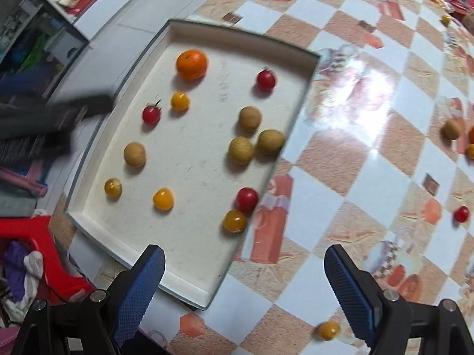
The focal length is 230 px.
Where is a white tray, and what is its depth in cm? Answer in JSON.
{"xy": [185, 149], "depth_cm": 24.7}
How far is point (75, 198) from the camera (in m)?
0.235
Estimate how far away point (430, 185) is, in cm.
21.4
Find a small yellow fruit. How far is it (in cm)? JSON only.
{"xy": [240, 148], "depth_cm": 21.8}
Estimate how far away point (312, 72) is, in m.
0.246
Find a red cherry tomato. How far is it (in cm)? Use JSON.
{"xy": [246, 200], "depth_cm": 21.8}
